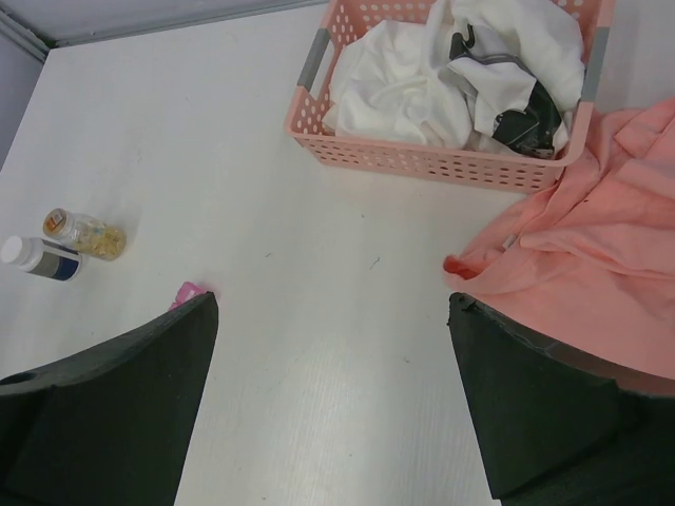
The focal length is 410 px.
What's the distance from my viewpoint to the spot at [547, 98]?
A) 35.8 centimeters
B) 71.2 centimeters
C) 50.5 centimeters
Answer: A) 35.8 centimeters
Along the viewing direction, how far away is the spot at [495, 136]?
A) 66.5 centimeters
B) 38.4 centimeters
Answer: B) 38.4 centimeters
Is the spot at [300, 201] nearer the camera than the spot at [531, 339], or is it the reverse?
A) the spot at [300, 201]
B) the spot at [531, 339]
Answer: B) the spot at [531, 339]
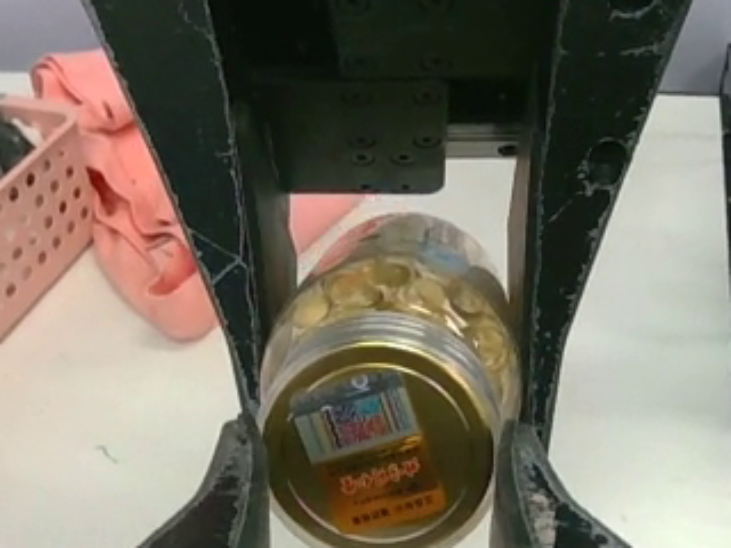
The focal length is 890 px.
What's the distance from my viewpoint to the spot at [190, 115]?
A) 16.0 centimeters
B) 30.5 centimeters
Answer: A) 16.0 centimeters
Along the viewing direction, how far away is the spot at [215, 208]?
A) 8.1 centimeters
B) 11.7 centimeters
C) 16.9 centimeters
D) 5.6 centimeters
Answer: C) 16.9 centimeters
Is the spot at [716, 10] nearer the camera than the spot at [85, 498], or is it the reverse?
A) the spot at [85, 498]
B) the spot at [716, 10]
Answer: A) the spot at [85, 498]
